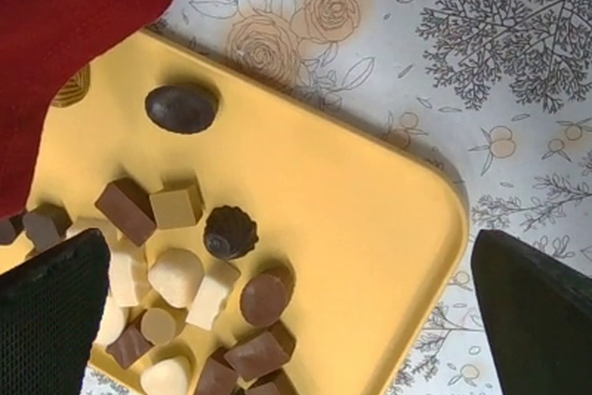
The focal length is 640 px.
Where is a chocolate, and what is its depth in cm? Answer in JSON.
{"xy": [231, 237], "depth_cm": 33.4}
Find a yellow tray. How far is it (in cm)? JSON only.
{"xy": [357, 212], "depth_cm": 32.0}
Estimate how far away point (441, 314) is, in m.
0.326
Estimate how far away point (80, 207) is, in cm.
38.1
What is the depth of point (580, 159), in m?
0.278
